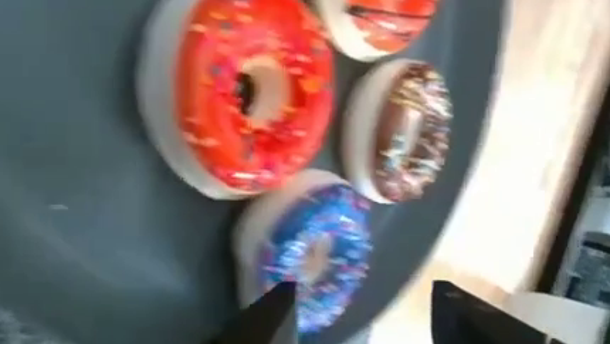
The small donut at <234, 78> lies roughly 5.7 centimetres from the fingertips.
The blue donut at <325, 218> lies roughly 2.7 centimetres from the fingertips.
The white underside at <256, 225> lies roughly 3.6 centimetres from the fingertips.
